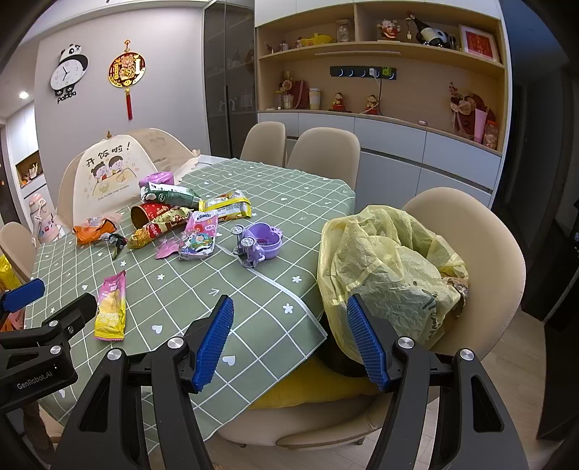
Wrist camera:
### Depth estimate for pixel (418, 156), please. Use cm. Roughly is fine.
95 centimetres.

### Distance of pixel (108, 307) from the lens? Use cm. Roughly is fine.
25 centimetres.

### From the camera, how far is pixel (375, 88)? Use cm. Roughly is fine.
112 centimetres.

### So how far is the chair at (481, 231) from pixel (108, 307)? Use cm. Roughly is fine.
61 centimetres.

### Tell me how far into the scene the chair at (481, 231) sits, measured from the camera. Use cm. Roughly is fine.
27 centimetres.

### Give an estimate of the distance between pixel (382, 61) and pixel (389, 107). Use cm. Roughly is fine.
34 centimetres.

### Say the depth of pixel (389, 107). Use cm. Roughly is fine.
113 centimetres.

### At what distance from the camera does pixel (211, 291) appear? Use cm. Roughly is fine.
30 centimetres.

